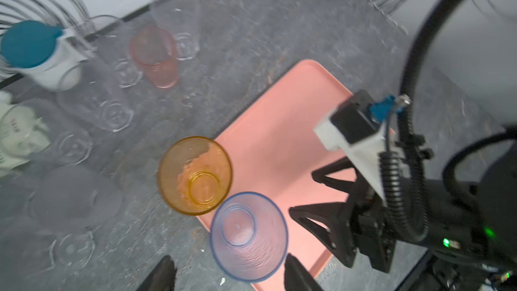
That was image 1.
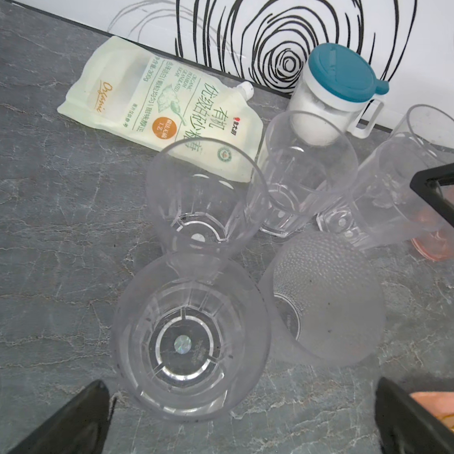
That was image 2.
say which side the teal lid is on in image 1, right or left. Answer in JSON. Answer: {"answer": "left"}
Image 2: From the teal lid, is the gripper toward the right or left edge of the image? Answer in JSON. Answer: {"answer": "left"}
